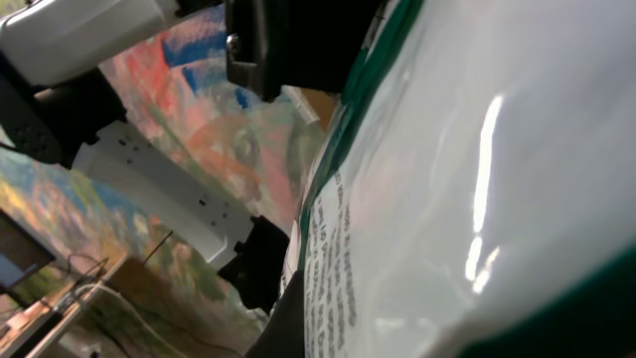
Does the spot at pixel 171,257 fall at a range of less than 220 centimeters from the camera?
Yes.
How much further from the lens than the spot at pixel 206,56 is the spot at pixel 145,262? Answer in centimeters. Reply in plain English.
Looks like 54.0 centimeters.
What's the z-distance of the spot at pixel 222,185 from the camera? Answer in centimeters. Reply in plain English.
About 112.7 centimeters from the camera.
What's the camera depth reading for the spot at pixel 123,118? Answer in centimeters. Reply in plain English.
Roughly 34.6 centimeters.
Give me the range from the camera to the spot at pixel 218,36. Answer in centimeters. Reply in plain English.
85.2 centimeters.
Say how far the spot at pixel 222,185 is from the spot at pixel 218,36. Answer in centimeters. Reply in plain English.
That's roughly 49.2 centimeters.
Could you estimate how far the spot at pixel 36,292 is from the camera? Answer in centimeters. Reply in plain English.
Approximately 153.5 centimeters.
